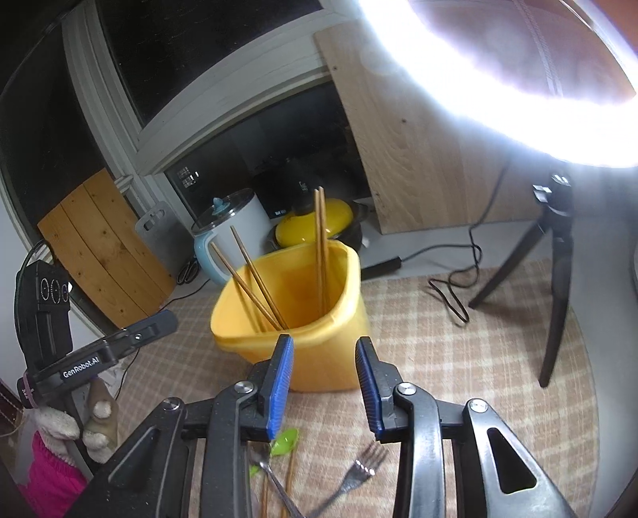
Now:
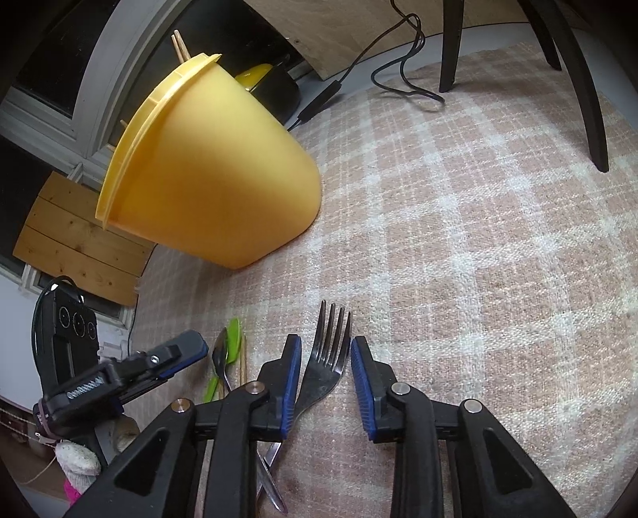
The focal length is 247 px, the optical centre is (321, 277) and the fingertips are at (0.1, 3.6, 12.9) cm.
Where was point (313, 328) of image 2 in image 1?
[355, 448]
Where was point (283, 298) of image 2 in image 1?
[334, 425]
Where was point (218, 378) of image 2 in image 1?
[259, 468]
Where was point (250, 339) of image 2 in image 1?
[301, 443]
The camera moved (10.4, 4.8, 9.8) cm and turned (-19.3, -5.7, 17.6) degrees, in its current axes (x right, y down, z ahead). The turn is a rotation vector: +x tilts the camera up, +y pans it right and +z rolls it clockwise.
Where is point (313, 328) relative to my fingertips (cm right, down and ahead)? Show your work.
In image 1: (355, 448)
Lens distortion: too large to triangulate
Depth by eye ~ 15.1 cm
Right of the camera = (x - centre x) * depth / focal length = (313 - 321) * 15.1 / 247 = -0.5 cm
Down from the camera = (y - centre y) * depth / focal length = (328 - 277) * 15.1 / 247 = 3.1 cm
From the fingertips = (right, down, depth) - fingertips = (-0.5, 3.1, 15.1) - (0.1, 3.6, 12.9) = (-0.6, -0.5, 2.2) cm
Would closing now pinch that exact spot? no
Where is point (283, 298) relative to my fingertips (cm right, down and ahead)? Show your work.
In image 1: (334, 425)
Lens distortion: too large to triangulate
Depth by eye ~ 17.7 cm
Right of the camera = (x - centre x) * depth / focal length = (283 - 321) * 17.7 / 247 = -2.7 cm
Down from the camera = (y - centre y) * depth / focal length = (298 - 277) * 17.7 / 247 = 1.5 cm
From the fingertips = (right, down, depth) - fingertips = (-2.7, 1.5, 17.7) - (0.1, 3.6, 12.9) = (-2.8, -2.1, 4.8) cm
Would closing now pinch that exact spot? no
